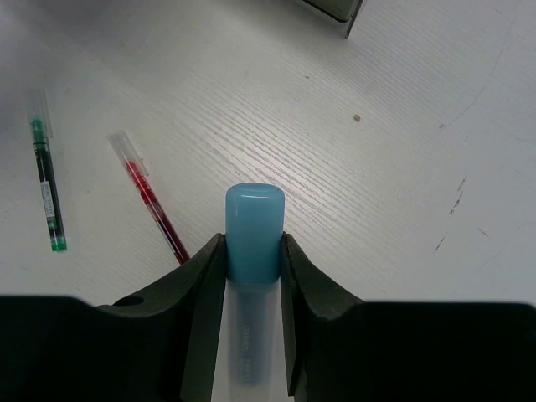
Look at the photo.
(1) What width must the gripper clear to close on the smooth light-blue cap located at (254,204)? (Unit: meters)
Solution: 0.023
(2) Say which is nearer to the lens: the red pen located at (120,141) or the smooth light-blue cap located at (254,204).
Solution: smooth light-blue cap
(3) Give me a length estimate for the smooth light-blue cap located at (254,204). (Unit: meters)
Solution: 0.042
